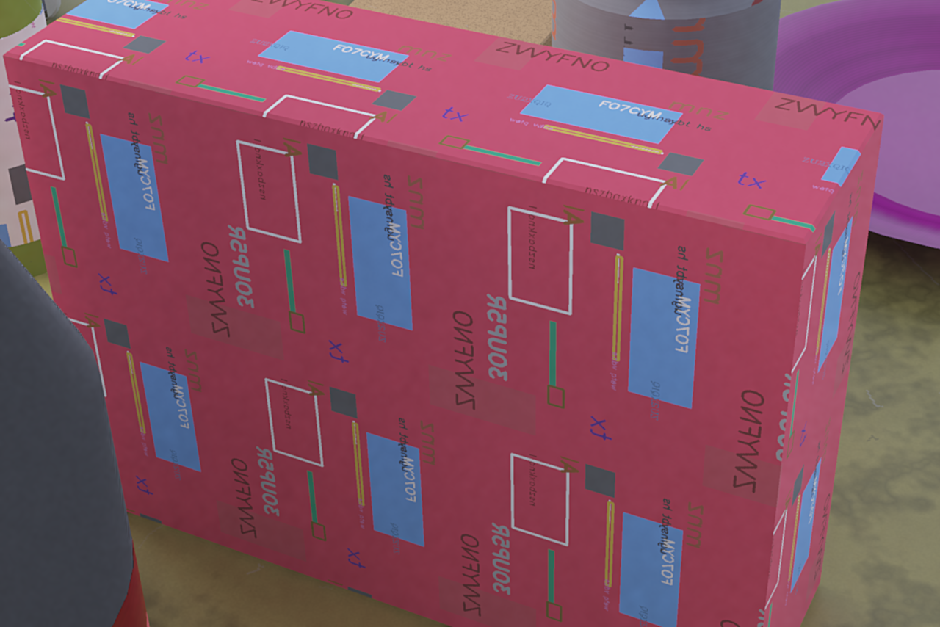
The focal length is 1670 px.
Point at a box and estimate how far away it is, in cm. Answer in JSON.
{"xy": [455, 305], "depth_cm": 40.4}
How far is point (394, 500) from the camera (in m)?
0.453
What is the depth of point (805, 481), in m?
0.419
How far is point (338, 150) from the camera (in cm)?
39.4
